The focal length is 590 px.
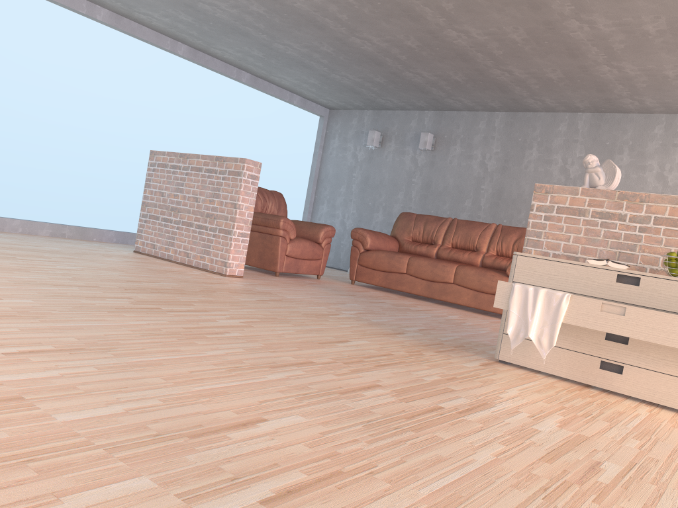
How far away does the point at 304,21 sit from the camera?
18.2ft

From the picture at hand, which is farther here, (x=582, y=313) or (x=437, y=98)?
(x=437, y=98)

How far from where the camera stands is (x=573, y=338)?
9.74ft

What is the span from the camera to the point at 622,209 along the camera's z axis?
10.8ft

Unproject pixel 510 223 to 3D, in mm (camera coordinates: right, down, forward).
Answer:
(2177, -382, 7441)

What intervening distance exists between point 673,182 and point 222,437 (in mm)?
6437

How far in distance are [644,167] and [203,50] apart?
5331mm

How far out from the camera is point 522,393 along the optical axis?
8.29 feet

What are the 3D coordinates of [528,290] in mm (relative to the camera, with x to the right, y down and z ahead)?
(936, 181, 2896)

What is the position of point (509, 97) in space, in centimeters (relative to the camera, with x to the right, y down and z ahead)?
(201, -184, 691)

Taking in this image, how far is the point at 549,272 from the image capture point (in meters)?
3.07

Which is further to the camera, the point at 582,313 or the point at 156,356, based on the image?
the point at 582,313

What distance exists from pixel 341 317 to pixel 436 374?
4.36 ft

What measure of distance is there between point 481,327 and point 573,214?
1.53 meters

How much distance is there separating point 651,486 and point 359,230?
518 centimetres

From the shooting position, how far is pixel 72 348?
2.01 metres

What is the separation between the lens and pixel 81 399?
1.53m

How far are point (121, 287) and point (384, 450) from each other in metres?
2.48

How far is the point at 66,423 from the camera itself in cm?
136

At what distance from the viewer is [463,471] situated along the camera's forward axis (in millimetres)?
1494

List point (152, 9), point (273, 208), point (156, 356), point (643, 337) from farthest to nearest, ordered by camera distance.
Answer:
1. point (273, 208)
2. point (152, 9)
3. point (643, 337)
4. point (156, 356)

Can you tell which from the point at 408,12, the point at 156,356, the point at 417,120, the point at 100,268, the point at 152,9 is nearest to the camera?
the point at 156,356

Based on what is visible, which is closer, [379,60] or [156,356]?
[156,356]
